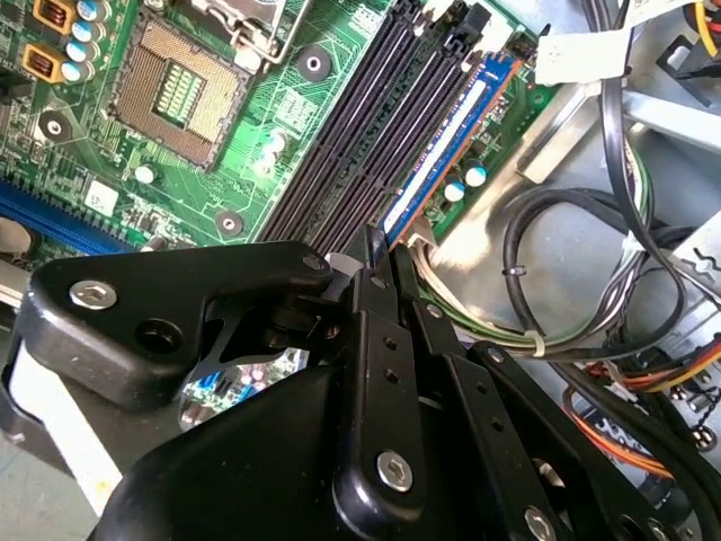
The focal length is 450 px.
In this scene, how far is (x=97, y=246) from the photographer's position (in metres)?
0.19

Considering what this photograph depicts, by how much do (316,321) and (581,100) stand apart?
0.14m

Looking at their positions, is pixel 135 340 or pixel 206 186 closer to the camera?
pixel 135 340

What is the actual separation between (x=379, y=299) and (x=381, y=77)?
89 mm

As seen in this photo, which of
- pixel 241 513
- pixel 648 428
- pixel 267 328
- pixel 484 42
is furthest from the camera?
pixel 648 428

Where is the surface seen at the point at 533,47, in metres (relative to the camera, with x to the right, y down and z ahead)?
(0.061, -0.078, 0.155)

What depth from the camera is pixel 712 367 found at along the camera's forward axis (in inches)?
8.44

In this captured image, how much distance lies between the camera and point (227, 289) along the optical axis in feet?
0.28

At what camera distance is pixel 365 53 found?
154mm

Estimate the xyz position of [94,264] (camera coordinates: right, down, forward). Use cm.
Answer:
(-4.5, -0.1, 7.4)

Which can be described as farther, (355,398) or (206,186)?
(206,186)

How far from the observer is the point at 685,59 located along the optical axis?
14.7 centimetres

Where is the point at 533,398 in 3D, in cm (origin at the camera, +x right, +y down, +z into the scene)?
(4.1, 3.0, 10.4)

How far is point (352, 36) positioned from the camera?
0.514ft

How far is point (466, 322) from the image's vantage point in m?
0.16

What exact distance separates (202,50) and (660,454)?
0.22 m

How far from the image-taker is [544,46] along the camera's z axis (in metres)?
0.13

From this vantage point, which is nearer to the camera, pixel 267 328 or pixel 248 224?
pixel 267 328

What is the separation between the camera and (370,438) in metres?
0.07

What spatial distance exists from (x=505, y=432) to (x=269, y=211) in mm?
133

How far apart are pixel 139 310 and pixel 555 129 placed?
167 mm

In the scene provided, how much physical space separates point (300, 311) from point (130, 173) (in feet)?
0.40

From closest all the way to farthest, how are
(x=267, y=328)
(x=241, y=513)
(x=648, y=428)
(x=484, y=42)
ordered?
(x=241, y=513) → (x=267, y=328) → (x=484, y=42) → (x=648, y=428)
